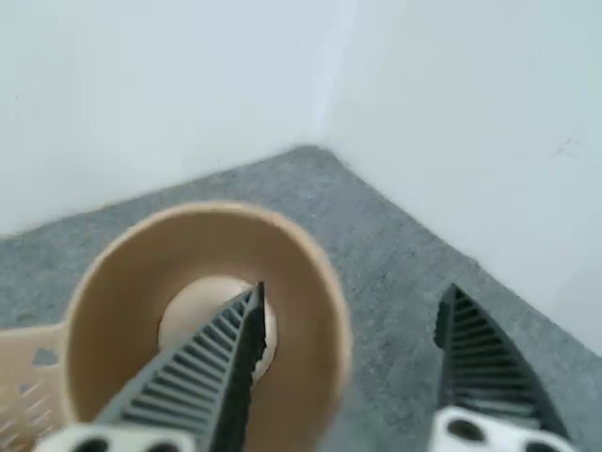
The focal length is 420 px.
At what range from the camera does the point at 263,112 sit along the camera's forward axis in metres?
0.578

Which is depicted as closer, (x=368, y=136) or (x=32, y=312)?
(x=32, y=312)

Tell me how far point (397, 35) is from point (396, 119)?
10.6cm

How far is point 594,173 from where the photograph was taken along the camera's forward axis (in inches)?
17.51

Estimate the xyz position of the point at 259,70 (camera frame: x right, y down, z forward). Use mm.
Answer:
(-50, -193, 526)

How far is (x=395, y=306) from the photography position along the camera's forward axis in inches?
18.49

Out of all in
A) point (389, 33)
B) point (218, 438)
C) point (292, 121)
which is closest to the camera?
point (218, 438)

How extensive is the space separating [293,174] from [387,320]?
26.3 cm

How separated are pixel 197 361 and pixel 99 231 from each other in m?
0.399

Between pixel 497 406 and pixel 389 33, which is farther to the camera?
pixel 389 33

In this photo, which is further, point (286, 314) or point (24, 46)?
point (24, 46)

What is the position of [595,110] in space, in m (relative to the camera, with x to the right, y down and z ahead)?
(0.296, -0.116, 0.424)

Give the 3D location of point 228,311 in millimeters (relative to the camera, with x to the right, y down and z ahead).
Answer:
(-19, 22, 112)

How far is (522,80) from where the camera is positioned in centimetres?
46.3

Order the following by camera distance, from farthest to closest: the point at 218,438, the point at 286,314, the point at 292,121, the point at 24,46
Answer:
the point at 292,121 > the point at 24,46 > the point at 286,314 > the point at 218,438

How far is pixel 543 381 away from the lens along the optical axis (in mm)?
448

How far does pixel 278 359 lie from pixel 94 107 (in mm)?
327

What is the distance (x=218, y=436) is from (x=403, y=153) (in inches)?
22.41

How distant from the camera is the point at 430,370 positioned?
1.369 ft

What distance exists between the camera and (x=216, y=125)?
20.87 inches

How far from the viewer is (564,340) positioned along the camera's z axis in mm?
504

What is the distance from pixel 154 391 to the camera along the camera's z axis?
0.283 feet

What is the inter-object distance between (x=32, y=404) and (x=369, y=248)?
40.0 centimetres
